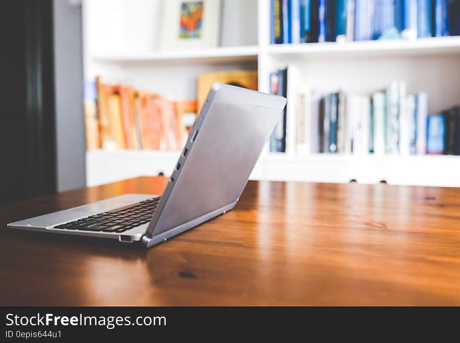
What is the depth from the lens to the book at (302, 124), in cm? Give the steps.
Edge pixels: (304, 87), (302, 154)
Physical size across the line of sight ≈ 29.0 cm
Size in pixels = √((304 − 302)² + (154 − 87)²) = 67 px
Focal length ≈ 450 px
Depth = focal length × physical size / size in pixels = 450 × 29.0 / 67 = 194.8 cm
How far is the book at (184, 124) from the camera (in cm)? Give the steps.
Edge pixels: (181, 100), (182, 148)
Physical size across the line of sight ≈ 24.1 cm
Size in pixels = √((182 − 181)² + (148 − 100)²) = 48 px
Depth = focal length × physical size / size in pixels = 450 × 24.1 / 48 = 225.9 cm
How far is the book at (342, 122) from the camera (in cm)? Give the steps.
Edge pixels: (343, 91), (340, 153)
Physical size across the line of sight ≈ 26.8 cm
Size in pixels = √((343 − 340)² + (153 − 91)²) = 62 px
Depth = focal length × physical size / size in pixels = 450 × 26.8 / 62 = 194.5 cm
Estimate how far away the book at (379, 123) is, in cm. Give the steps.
Edge pixels: (379, 91), (379, 154)
Physical size across the line of sight ≈ 27.2 cm
Size in pixels = 154 − 91 = 63 px
Depth = focal length × physical size / size in pixels = 450 × 27.2 / 63 = 194.3 cm
